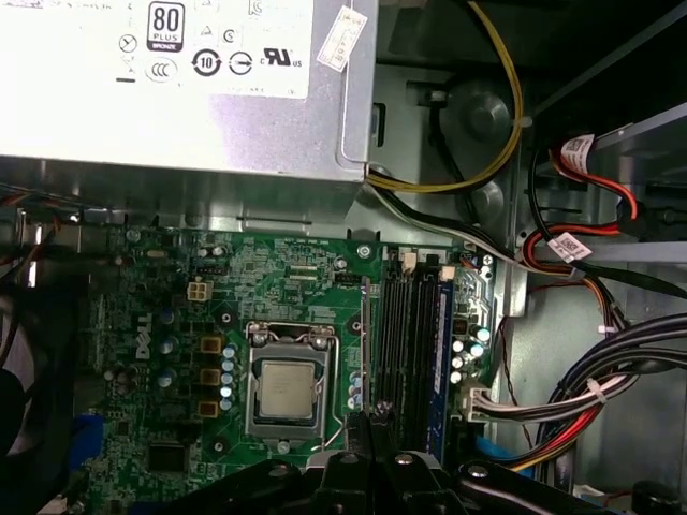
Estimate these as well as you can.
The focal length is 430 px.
Prompt: Find the depth of the spot at (557, 246).
A: 19.0 cm
B: 35.6 cm
Response: A: 19.0 cm

Prompt: Depth estimate for the spot at (414, 433), please.
A: 24.6 cm
B: 7.4 cm
C: 13.5 cm
D: 44.9 cm
Response: A: 24.6 cm

Prompt: How far does the spot at (199, 60) lie from the point of view of this shot?
A: 10.3 cm
B: 18.9 cm
C: 34.7 cm
D: 63.7 cm
Response: A: 10.3 cm

Prompt: Range to the spot at (653, 370)?
A: 38.0 cm
B: 19.1 cm
Response: B: 19.1 cm

